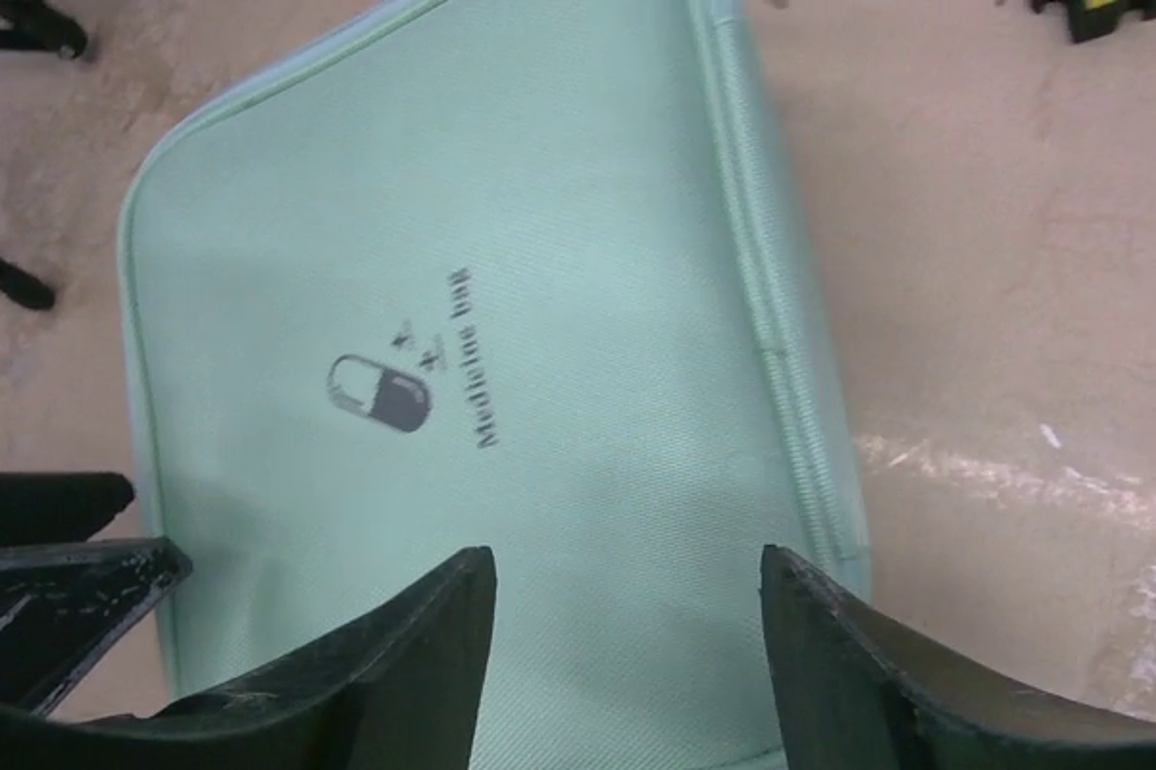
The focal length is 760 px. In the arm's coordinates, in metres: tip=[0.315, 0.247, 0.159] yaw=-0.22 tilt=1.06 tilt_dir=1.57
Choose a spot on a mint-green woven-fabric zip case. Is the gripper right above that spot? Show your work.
Mint-green woven-fabric zip case: pixel (468, 274)
Spot straight below the gripper: (688, 569)
Offset right in the picture ~ -0.064 m
Offset up in the picture ~ 0.084 m
Picture right, in the arm's axes = (cos(yaw), sin(yaw)) = (cos(-0.22), sin(-0.22)) = (0.976, -0.218)
Picture up, in the arm's axes = (-sin(yaw), cos(yaw)) = (0.218, 0.976)
Move = offset right * picture right + offset up * picture up = -0.064 * (0.976, -0.218) + 0.084 * (0.218, 0.976) = (-0.044, 0.096) m
Goal = tip + move = (0.315, 0.247) + (-0.044, 0.096) = (0.271, 0.343) m
Length of the move = sqrt((-0.044)**2 + 0.096**2) = 0.106 m
Lined up (within 0.02 m)? 0.106 >= 0.02, so no
